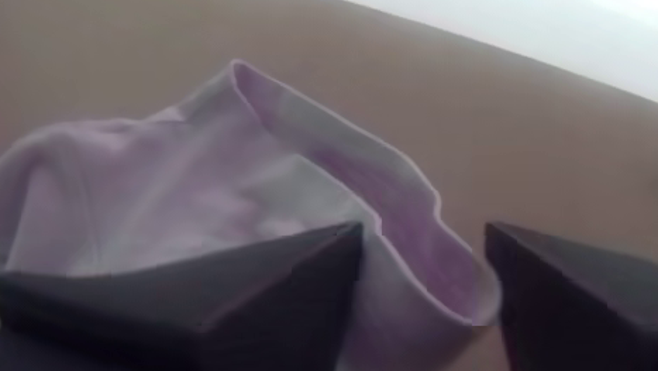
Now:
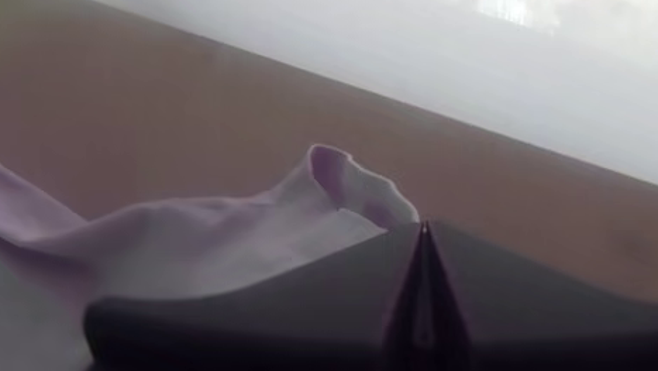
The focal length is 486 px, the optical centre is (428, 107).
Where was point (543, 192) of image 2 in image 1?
[553, 120]
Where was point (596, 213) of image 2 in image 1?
[621, 150]
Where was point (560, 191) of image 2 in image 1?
[574, 119]
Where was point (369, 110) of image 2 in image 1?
[332, 15]
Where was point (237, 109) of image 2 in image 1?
[174, 18]
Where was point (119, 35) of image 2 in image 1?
out of view
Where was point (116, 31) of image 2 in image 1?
out of view
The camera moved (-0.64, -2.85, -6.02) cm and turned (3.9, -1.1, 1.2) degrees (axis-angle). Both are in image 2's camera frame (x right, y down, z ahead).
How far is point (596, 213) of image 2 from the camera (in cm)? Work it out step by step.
Match in image 1: (621, 150)
Lens distortion: too large to triangulate
Depth by eye ~ 24.7 cm
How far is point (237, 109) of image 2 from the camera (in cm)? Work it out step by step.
Match in image 1: (174, 18)
Lens distortion: too large to triangulate
Depth by eye ~ 28.2 cm
